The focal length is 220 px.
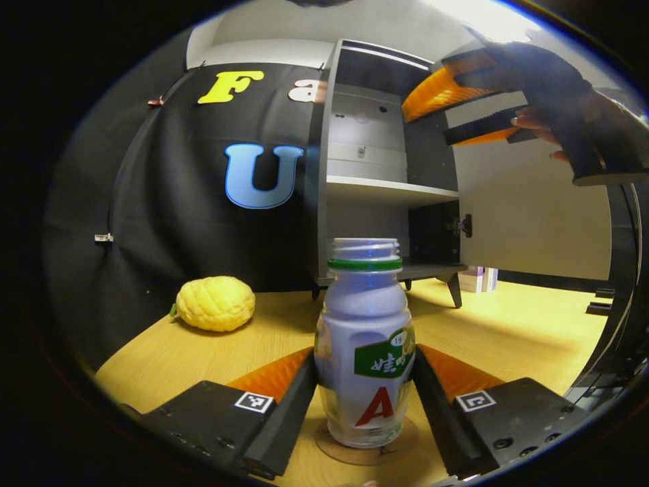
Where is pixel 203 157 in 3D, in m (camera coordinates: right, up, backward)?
(-0.486, 0.366, -0.683)

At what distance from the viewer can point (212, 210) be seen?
0.704m

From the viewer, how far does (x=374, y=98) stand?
22.02 inches

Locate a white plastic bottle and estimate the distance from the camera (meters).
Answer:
(365,338), 0.089 meters

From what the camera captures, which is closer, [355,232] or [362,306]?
[362,306]

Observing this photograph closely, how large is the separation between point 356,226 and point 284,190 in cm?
37.0

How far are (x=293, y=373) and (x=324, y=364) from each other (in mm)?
18

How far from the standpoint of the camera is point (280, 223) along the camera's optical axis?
2.496 feet

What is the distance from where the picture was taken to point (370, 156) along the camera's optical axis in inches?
22.05

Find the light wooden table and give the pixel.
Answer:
[507,331]

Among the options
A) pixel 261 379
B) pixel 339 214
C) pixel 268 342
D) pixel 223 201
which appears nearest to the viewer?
pixel 261 379

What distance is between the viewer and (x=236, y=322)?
0.966 feet

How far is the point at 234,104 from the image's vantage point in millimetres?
702

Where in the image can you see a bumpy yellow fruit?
(215, 303)

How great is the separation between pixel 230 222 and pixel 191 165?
1.030 feet

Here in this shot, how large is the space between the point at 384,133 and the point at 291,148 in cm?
37.2

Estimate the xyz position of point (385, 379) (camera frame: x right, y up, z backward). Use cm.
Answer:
(2.7, -7.8, -8.5)

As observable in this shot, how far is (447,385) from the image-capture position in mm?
65

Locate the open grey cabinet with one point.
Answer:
(385,189)

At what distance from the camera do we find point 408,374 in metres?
0.096

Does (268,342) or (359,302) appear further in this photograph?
(268,342)
